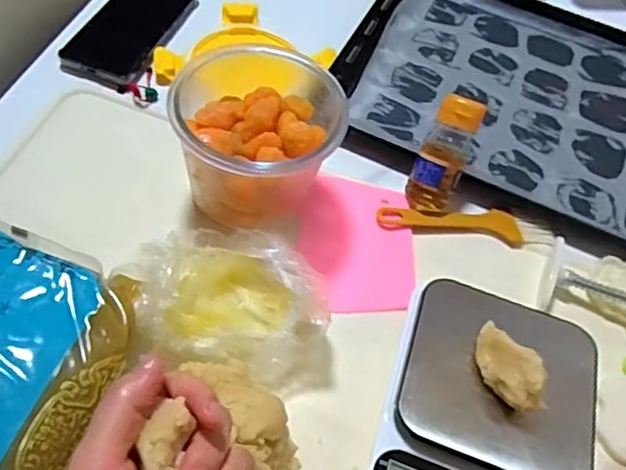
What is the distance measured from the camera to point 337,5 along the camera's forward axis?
720mm

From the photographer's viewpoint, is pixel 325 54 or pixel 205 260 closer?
pixel 205 260

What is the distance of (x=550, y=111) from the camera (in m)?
0.621

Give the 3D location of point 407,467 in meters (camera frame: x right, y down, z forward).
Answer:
(0.057, 0.144, 0.376)

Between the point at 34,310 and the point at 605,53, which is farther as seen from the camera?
the point at 605,53

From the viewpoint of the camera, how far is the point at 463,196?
534 millimetres

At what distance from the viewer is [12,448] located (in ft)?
1.009

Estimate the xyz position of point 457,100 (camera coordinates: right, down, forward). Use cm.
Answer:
(11.2, -10.5, 48.4)

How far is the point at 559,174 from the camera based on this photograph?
570 mm

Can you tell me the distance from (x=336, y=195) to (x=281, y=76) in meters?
0.115

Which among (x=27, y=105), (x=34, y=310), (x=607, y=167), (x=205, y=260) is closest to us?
(x=34, y=310)

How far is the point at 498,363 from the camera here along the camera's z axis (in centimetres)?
39.2

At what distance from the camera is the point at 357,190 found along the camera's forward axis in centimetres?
51.1

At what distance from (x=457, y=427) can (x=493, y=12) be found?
502 mm

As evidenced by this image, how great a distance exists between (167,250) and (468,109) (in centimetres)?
26.1

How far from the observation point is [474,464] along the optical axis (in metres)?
0.380

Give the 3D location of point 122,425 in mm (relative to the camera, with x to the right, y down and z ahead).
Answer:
(-82, 82, 247)

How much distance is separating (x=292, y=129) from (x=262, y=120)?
2.5 centimetres

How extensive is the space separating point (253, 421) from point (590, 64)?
1.807 ft

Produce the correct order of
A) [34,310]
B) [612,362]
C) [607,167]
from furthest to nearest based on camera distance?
[607,167], [612,362], [34,310]

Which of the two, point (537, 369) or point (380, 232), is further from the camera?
point (380, 232)

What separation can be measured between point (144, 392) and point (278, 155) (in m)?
0.199

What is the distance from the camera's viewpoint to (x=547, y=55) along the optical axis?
2.215 feet
